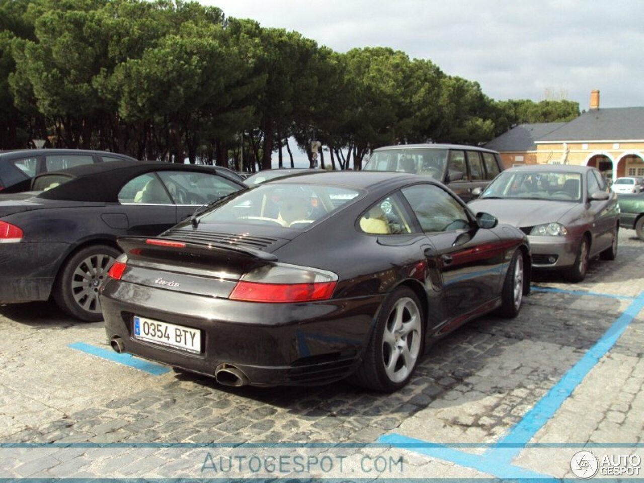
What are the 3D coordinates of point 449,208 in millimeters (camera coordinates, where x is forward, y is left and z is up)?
(5242, -1092, 288)

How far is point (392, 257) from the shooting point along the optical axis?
13.1 ft

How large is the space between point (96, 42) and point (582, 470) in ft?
91.0

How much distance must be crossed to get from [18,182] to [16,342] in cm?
293

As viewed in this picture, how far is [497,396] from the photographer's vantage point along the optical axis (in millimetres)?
4062

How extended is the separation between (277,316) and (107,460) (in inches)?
44.4

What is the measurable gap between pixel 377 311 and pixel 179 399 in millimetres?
1398

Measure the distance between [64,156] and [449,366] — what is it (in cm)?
601

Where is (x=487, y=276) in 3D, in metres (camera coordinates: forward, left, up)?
(5.35, -1.45, -0.31)

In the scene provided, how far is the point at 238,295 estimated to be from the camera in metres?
3.39

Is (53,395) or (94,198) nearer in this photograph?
(53,395)

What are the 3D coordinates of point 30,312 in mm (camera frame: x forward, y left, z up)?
(6070, 2903, -704)

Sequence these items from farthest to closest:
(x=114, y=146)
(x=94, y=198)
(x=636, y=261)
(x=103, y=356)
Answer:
(x=114, y=146) → (x=636, y=261) → (x=94, y=198) → (x=103, y=356)

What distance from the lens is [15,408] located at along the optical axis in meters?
3.77

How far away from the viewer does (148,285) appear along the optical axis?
3764mm

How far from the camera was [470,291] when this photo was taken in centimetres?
501

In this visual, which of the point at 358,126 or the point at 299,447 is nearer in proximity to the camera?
the point at 299,447

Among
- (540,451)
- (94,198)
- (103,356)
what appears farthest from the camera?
(94,198)

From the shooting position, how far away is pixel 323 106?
41.0 m

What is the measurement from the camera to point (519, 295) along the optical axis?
20.5 feet

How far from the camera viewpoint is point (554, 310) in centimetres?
656

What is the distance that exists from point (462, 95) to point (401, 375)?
2730 inches

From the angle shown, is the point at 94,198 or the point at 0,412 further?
the point at 94,198
